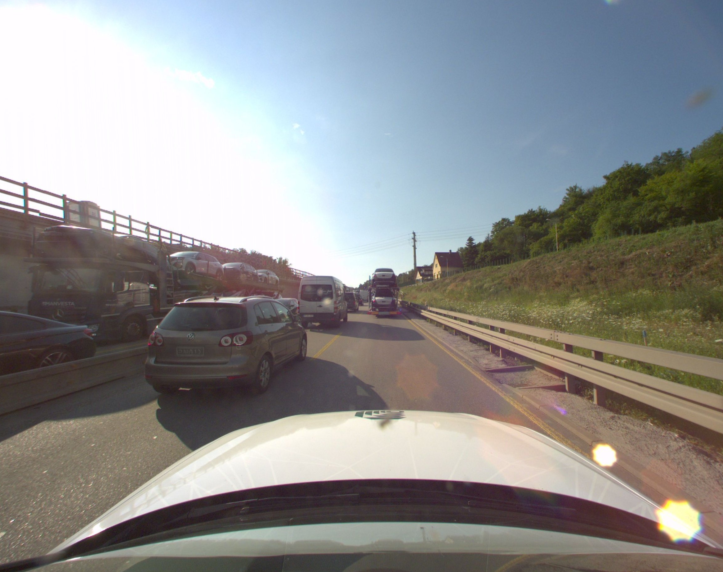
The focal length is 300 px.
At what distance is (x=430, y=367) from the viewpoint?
6.58 m

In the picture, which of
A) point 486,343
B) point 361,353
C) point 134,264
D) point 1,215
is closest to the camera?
point 361,353

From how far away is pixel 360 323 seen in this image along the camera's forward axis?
1810cm

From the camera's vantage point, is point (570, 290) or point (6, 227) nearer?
point (6, 227)

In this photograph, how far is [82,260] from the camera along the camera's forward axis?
393 inches

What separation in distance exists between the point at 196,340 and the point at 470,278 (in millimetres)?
46629

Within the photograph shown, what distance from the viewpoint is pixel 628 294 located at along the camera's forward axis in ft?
48.1

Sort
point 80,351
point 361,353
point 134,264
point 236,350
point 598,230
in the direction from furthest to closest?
point 598,230 → point 134,264 → point 361,353 → point 80,351 → point 236,350

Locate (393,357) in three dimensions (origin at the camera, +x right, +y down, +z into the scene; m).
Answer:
(0.85, 1.85, 7.71)

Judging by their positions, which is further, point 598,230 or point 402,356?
point 598,230

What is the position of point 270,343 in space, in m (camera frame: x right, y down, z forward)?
(-1.55, 0.98, 5.18)

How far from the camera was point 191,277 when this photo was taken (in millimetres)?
14546

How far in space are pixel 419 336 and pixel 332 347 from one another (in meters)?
3.83

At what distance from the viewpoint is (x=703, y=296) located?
1119cm

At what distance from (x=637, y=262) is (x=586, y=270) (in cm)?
458

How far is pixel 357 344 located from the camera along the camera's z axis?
391 inches

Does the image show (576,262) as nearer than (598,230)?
Yes

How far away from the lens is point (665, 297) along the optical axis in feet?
38.0

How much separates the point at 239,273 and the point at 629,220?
4412cm

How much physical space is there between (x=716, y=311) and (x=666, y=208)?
3229 centimetres

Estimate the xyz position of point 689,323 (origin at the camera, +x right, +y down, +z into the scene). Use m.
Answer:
(10.96, 1.24, 9.50)

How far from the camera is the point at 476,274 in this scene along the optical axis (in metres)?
46.3

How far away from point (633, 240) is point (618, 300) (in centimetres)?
1145
